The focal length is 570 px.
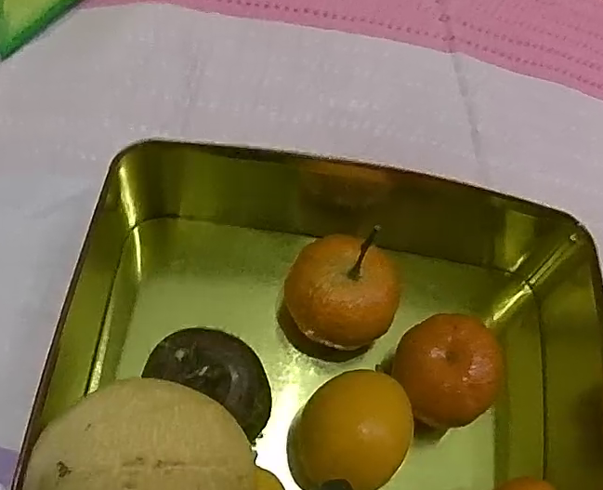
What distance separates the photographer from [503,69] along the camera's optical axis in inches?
11.93

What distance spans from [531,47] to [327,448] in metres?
0.284

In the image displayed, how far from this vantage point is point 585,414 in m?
0.173

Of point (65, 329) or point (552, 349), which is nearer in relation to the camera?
point (65, 329)

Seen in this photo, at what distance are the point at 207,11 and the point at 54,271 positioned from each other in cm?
17.3

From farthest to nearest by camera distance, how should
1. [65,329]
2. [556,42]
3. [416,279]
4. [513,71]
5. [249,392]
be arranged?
[556,42], [513,71], [416,279], [249,392], [65,329]

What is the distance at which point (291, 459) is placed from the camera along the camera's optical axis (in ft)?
0.588

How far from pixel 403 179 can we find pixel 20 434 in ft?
0.507

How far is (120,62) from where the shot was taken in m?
0.265

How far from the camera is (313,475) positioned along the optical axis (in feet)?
0.526

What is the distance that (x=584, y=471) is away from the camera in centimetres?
16.4

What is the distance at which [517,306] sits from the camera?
223 mm

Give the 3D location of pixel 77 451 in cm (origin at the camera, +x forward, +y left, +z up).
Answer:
(11.0, 4.7, -4.4)

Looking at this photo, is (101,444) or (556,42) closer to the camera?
(101,444)

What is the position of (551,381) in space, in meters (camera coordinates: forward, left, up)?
(0.202, -0.099, -0.047)

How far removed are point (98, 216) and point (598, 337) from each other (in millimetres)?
167

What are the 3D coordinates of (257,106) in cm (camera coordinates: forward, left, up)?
(25.9, 1.8, 6.4)

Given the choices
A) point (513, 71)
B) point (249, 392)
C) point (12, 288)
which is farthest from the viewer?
point (513, 71)

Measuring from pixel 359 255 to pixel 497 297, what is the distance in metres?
0.076

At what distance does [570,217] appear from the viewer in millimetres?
191

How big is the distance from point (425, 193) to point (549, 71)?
0.185 metres

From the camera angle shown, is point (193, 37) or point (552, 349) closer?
point (552, 349)

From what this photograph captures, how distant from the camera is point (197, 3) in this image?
297 millimetres
